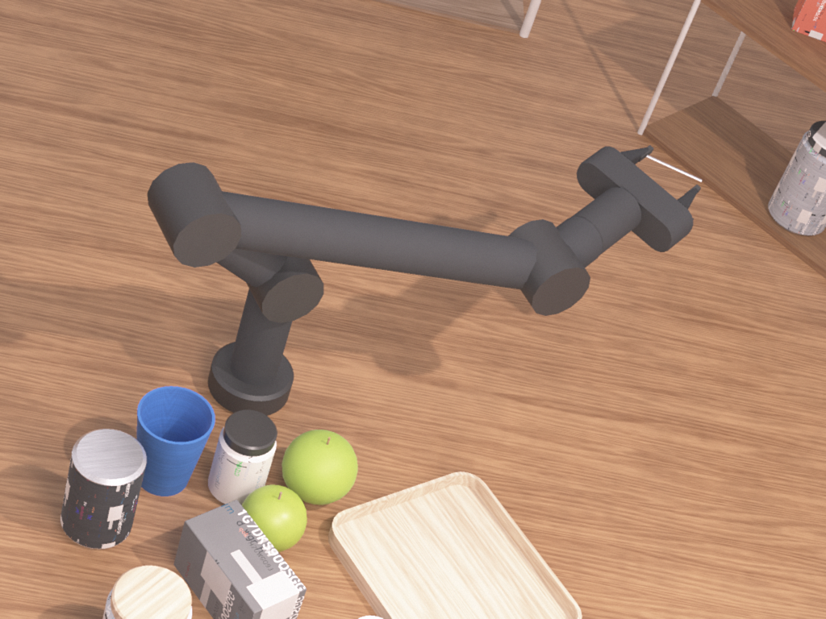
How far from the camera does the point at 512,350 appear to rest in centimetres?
210.7

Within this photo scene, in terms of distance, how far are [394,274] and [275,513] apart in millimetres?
501

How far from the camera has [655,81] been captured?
2642 mm

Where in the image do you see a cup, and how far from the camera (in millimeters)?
[173,424], 1809 millimeters

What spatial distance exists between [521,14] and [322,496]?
113.0 cm

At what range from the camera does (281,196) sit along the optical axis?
7.247ft

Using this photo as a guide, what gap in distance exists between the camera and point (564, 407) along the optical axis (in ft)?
6.744

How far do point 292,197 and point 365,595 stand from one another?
2.101 feet

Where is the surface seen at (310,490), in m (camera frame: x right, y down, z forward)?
(-0.109, 0.193, 1.800)

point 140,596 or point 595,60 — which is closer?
point 140,596

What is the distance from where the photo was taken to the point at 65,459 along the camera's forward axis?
1.801 metres

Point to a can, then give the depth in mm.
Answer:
(102,488), 1658 mm

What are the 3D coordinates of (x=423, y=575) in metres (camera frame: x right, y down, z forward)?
(0.012, 0.285, 1.808)

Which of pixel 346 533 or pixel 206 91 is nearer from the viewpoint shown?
pixel 346 533

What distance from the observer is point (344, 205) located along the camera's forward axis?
7.313 ft

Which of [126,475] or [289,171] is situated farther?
[289,171]

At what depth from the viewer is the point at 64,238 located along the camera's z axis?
2048mm

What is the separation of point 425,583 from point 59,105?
0.855m

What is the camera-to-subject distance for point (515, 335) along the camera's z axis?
212.8 cm
